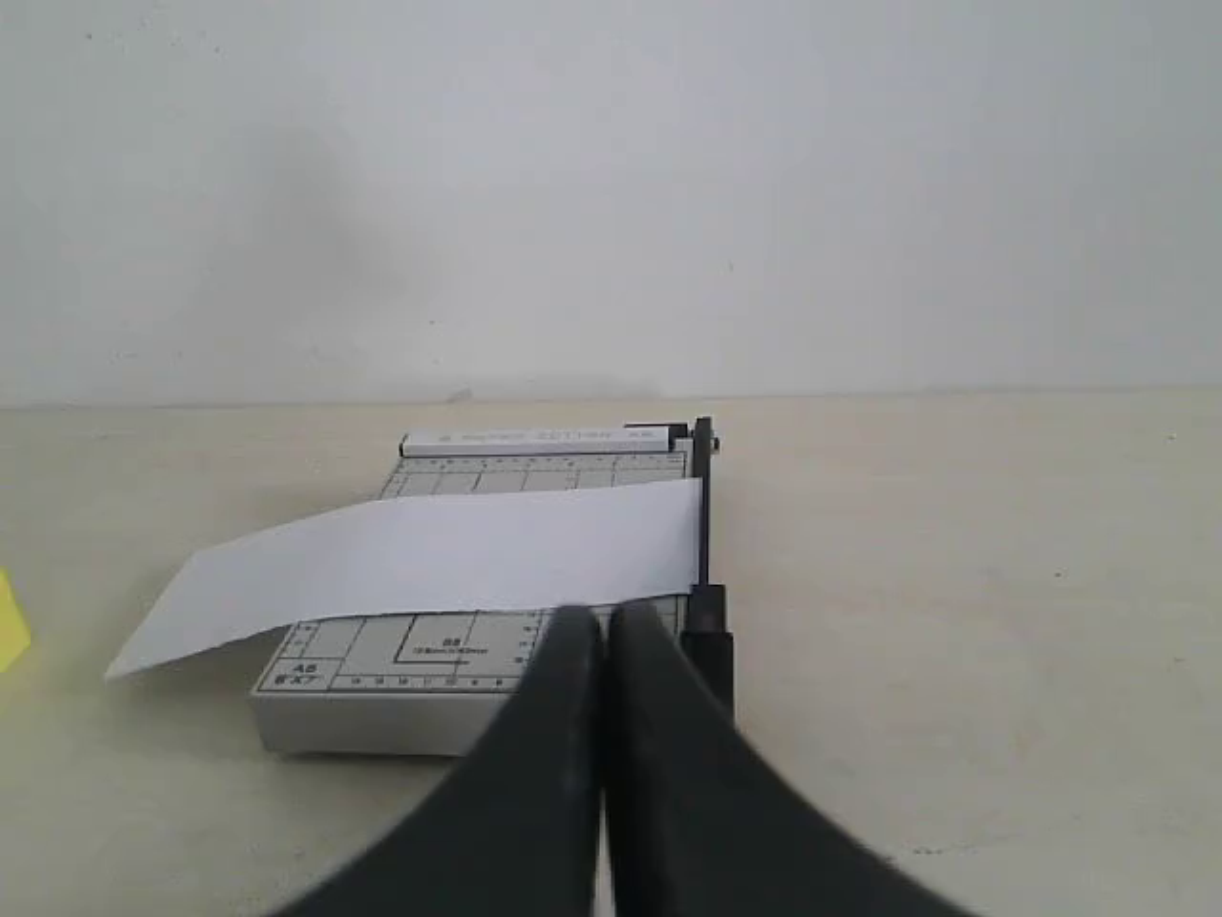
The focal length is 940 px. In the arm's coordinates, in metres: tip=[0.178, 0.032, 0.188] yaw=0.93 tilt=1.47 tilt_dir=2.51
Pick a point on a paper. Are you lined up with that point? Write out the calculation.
Paper: pixel (499, 553)
Where the gripper would land if lowered straight down: below the image
Error right in the image ≈ -0.064 m
Error up in the image ≈ 0.294 m
Image right, in the arm's axes = (cos(yaw), sin(yaw)) = (cos(0.93), sin(0.93)) = (0.598, 0.802)
Image up, in the arm's axes = (-sin(yaw), cos(yaw)) = (-0.802, 0.598)
Move = error right × image right + error up × image up = -0.064 × (0.598, 0.802) + 0.294 × (-0.802, 0.598) = (-0.274, 0.124) m
New position = tip + move = (0.178, 0.032) + (-0.274, 0.124) = (-0.096, 0.156) m
Distance to move = √((-0.274)² + 0.124²) = 0.301 m
Lined up (within 0.02 m)? 0.301 ≥ 0.02, so no
